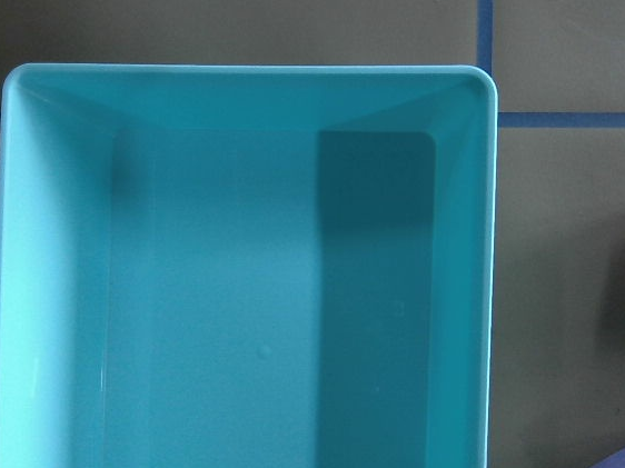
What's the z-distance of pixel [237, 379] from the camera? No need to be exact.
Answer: 14 inches
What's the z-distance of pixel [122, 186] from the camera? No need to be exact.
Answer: 14 inches
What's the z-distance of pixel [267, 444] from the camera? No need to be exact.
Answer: 14 inches
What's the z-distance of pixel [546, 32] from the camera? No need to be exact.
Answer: 13 inches
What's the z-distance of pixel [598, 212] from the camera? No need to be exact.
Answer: 13 inches
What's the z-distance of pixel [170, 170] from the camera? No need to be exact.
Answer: 14 inches
